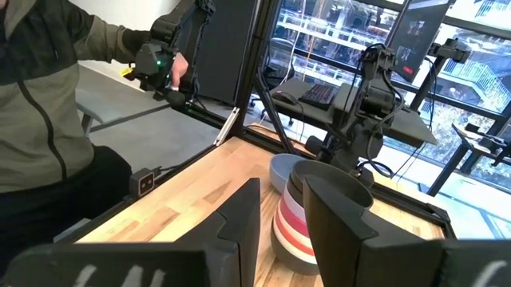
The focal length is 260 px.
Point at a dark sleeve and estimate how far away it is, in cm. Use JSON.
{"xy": [107, 42], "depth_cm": 75.2}
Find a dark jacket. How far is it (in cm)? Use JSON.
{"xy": [53, 36], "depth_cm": 66.8}
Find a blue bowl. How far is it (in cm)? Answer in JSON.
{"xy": [283, 162], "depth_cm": 75.2}
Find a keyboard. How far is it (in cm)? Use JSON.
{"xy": [318, 96], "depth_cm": 137.2}
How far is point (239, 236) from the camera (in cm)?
6.0
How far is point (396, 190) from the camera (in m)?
0.871
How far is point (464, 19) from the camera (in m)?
3.011
